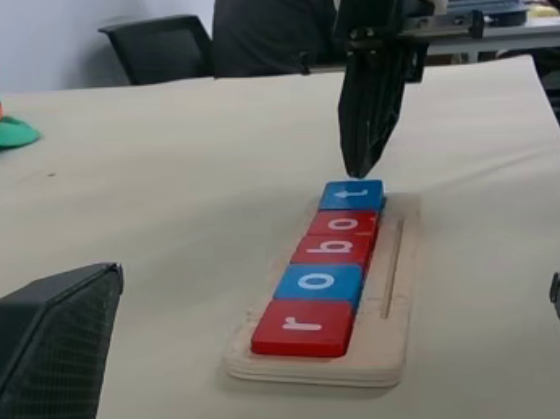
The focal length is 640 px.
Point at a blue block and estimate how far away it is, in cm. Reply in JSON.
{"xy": [308, 282], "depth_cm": 24.9}
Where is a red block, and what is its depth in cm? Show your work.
Location: (296, 327)
Opposite edges: (258, 326), (351, 330)
Span in pixels = √((351 - 258)² + (330 - 326)²) = 93 px
Physical span ≈ 3.2 cm
Distance from the camera = focal length × physical span / span in pixels = 640 × 3.2 / 93 = 22.0 cm
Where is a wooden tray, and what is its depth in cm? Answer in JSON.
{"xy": [373, 363], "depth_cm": 20.2}
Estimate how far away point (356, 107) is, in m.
0.342
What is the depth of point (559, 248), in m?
0.290
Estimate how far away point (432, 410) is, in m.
0.198
